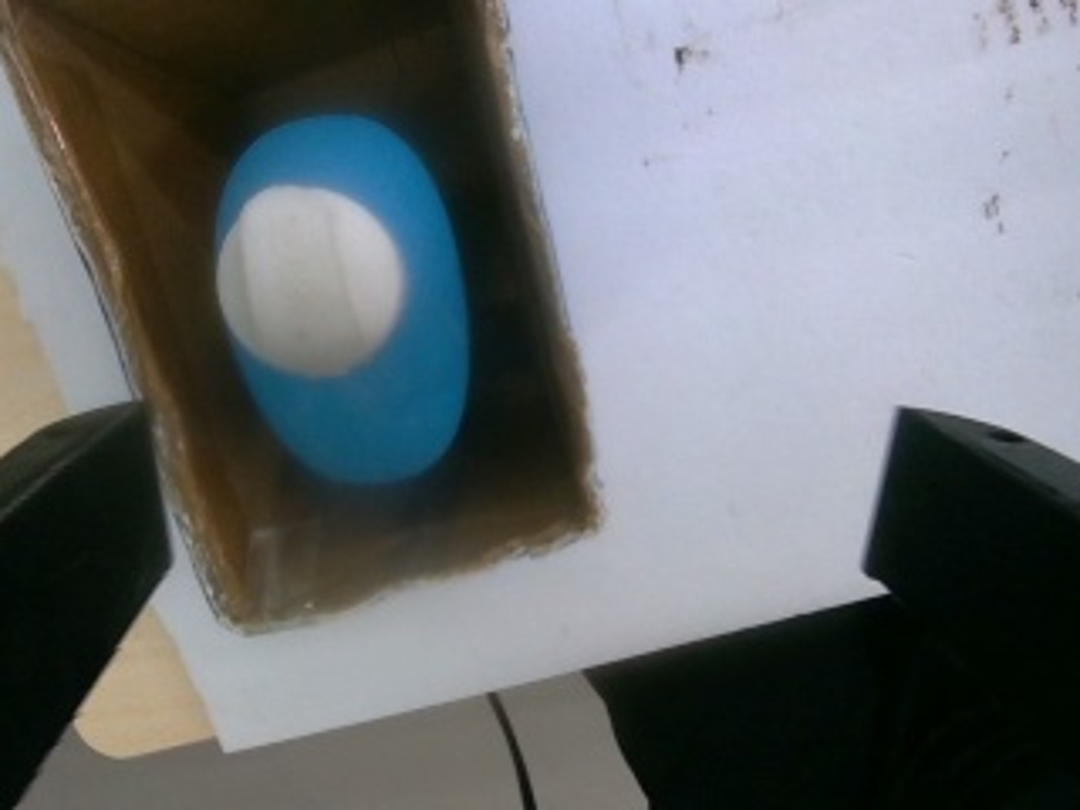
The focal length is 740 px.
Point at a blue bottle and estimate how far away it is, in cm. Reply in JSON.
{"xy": [349, 305], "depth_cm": 12.4}
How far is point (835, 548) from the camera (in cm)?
33.7
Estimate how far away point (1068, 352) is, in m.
0.314
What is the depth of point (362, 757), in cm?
116.4
